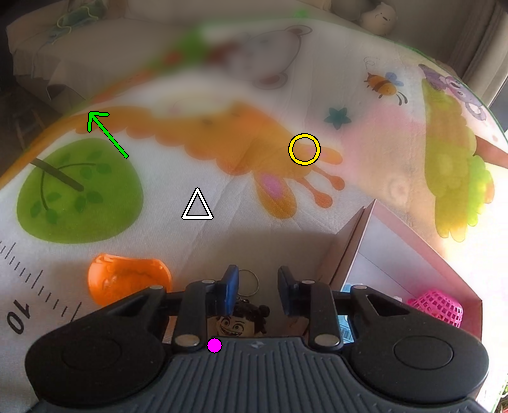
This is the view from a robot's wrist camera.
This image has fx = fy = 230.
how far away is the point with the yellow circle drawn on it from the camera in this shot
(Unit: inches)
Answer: Close to 12.9 inches.
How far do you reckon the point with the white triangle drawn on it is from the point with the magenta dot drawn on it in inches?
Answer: ~6.9 inches
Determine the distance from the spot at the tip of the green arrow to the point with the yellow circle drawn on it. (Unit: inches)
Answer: Straight line: 13.1 inches.
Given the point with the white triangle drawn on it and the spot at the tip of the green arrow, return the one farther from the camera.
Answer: The spot at the tip of the green arrow, I'd say.
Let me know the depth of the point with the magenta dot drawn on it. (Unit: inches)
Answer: Depth: 2.1 inches.
